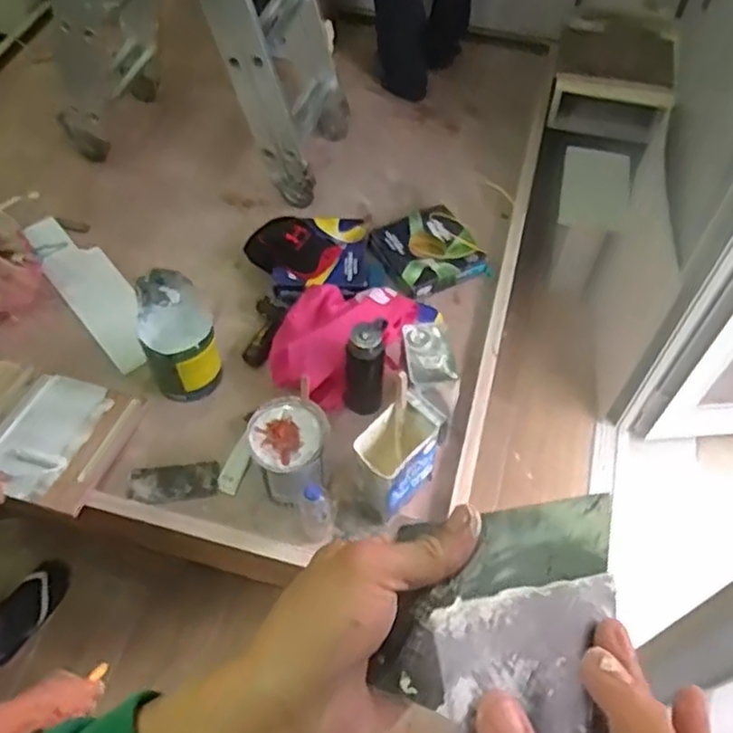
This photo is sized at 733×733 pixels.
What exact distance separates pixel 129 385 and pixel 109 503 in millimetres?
316

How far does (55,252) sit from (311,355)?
0.704 m

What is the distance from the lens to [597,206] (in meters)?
2.145

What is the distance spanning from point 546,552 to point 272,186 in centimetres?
188.5

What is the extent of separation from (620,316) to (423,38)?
1.043m

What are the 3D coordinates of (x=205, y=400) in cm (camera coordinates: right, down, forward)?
(-37.3, 7.9, 161.4)

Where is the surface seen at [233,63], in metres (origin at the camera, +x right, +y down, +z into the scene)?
(-0.325, -0.738, 1.692)

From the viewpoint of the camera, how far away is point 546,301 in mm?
2207

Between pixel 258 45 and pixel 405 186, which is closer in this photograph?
pixel 258 45

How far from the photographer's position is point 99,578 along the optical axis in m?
1.722

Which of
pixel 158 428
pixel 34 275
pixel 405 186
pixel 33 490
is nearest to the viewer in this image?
pixel 33 490

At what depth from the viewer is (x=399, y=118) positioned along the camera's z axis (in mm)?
2222

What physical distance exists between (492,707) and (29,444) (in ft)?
4.960

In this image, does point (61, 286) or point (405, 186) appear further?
point (405, 186)

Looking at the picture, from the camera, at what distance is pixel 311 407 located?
54.35 inches

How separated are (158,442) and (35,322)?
18.96 inches

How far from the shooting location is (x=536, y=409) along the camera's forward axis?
79.40 inches

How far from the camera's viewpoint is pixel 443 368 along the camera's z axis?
4.663ft

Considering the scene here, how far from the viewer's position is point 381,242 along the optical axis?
72.63 inches

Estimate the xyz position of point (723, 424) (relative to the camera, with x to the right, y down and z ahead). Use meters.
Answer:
(0.998, 0.163, 1.941)

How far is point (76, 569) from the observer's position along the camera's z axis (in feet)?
5.632

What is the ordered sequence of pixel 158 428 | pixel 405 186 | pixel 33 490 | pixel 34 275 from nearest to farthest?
pixel 33 490 → pixel 158 428 → pixel 34 275 → pixel 405 186

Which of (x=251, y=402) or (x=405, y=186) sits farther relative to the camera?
(x=405, y=186)
